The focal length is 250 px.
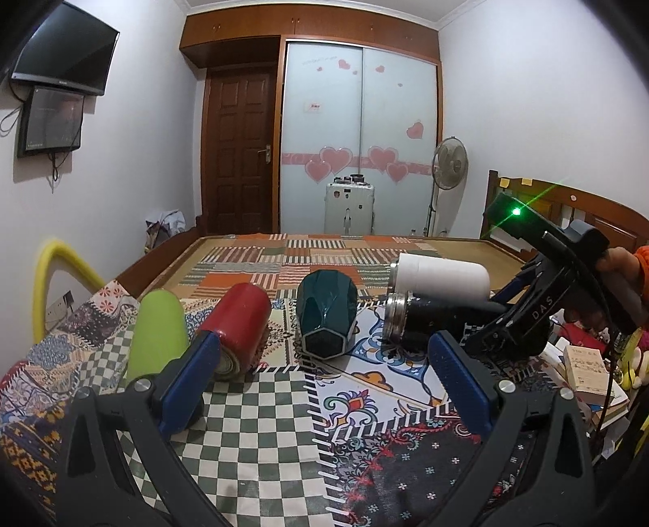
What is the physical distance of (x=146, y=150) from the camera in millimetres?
1426

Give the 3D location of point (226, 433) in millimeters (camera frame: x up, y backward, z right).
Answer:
(-136, -152, -78)

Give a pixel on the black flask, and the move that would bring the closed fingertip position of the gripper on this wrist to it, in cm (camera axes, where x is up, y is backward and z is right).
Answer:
(426,324), offset (-3.0, -10.4, 10.4)

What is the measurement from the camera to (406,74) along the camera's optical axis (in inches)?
70.13

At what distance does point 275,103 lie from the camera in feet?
5.858

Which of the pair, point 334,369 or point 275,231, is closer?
point 334,369

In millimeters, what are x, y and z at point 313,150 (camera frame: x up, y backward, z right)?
(964, -2014, -99)

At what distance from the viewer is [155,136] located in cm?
151.5

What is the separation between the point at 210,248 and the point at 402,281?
1.082 m

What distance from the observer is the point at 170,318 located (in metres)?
0.212

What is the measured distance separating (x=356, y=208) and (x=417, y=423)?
175.4 cm

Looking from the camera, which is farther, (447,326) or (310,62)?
(310,62)

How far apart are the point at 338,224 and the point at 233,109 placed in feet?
6.063

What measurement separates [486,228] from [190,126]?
9.924 ft

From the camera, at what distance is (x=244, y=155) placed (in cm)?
248.0

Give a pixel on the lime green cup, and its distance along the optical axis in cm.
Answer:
(158, 328), 18.5 cm

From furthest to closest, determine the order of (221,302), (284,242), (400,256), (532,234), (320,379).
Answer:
(284,242) → (400,256) → (221,302) → (320,379) → (532,234)

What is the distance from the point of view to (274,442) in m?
0.150

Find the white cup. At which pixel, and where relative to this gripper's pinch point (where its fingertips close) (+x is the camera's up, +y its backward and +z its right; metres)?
(442,279), offset (0.012, -0.153, 0.146)

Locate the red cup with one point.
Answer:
[239, 324]

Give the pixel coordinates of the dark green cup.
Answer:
(327,320)

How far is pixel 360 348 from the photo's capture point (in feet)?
0.879

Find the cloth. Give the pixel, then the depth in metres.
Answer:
[260, 438], 0.152 metres
